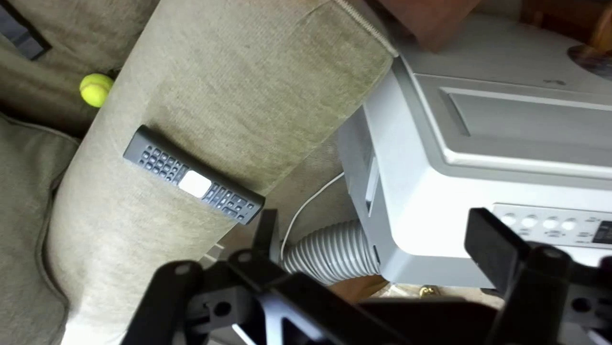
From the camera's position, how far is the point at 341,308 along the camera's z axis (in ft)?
0.276

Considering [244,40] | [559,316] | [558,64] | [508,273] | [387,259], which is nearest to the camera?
[559,316]

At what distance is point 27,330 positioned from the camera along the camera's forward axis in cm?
55.8

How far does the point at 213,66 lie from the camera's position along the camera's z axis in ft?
1.351

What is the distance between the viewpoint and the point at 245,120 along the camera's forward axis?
437 mm

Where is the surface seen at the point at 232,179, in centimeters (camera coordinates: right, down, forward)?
(-10.4, 0.6, 48.3)

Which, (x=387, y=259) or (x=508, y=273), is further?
(x=387, y=259)

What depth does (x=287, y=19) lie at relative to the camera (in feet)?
1.261

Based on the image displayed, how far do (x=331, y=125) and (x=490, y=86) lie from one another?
0.729ft

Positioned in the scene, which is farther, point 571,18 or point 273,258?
point 571,18

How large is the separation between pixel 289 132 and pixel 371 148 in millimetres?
188

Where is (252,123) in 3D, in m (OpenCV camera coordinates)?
(-0.069, -0.065, 0.440)

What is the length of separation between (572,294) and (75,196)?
2.072 feet

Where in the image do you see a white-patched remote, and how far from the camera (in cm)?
(194, 183), 46.3 cm

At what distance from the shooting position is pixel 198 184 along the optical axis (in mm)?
464

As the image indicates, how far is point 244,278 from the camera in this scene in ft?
0.342

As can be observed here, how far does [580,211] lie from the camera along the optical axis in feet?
1.264

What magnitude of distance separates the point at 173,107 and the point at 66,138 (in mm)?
357
